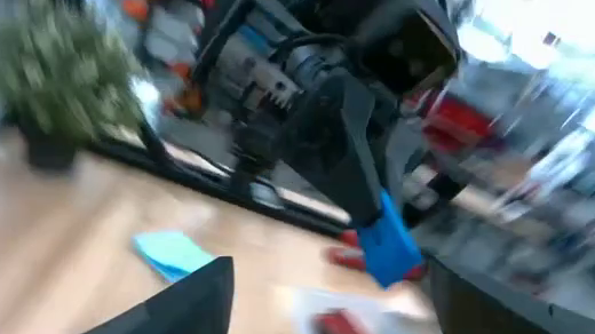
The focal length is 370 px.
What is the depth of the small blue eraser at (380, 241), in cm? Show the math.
Physical size ≈ 1.9 cm
Edges: (364, 251), (405, 228)
Size in the image = √((405 - 364)² + (251 - 228)²) = 47 px
Depth = focal length · physical size / size in the image = 370 · 1.9 / 47 = 15.0 cm
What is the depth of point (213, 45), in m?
0.18
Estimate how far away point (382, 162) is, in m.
0.19
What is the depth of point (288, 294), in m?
0.49
